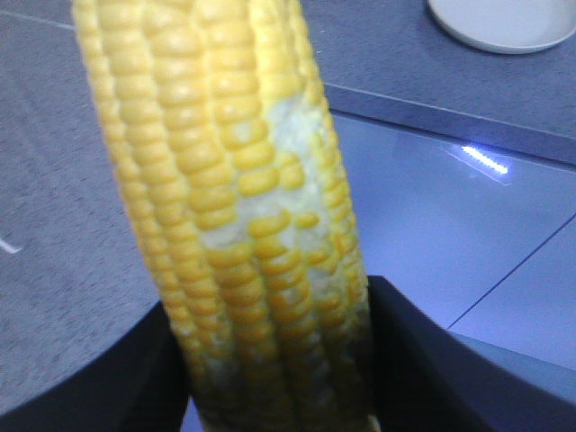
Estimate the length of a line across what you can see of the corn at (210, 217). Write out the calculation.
Actual size ~ 4.2 cm
Edges: (138, 238), (345, 181)
Size in pixels = sqrt((345 - 138)**2 + (238 - 181)**2) = 215 px
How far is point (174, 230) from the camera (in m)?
0.081
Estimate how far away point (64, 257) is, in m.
0.413
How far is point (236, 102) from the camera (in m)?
0.076
